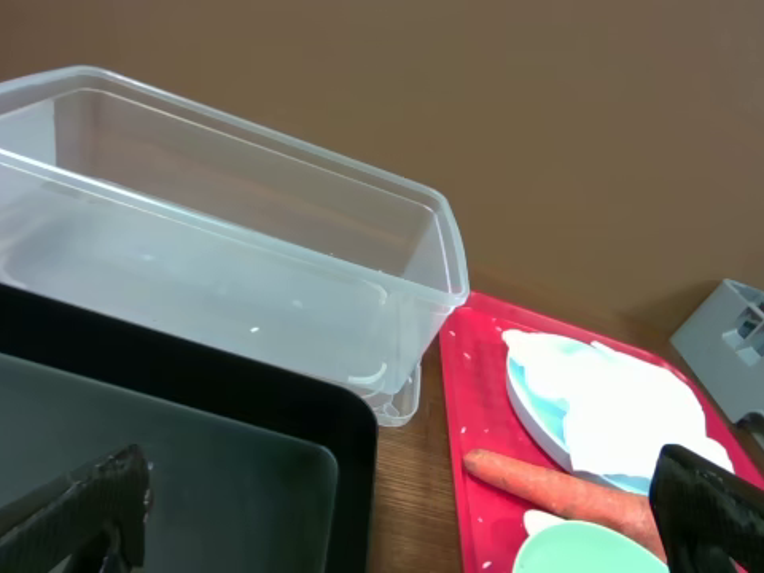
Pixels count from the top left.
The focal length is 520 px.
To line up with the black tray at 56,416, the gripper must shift left.
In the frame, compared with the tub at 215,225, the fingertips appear lower.
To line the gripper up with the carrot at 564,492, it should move 100mm right and 184mm down.
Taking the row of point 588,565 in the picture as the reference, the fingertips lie above it.
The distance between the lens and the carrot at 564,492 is 322mm.
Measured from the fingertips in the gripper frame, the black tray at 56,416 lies 179mm left, 102mm down and 136mm forward.
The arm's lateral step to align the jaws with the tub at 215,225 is 101mm left.
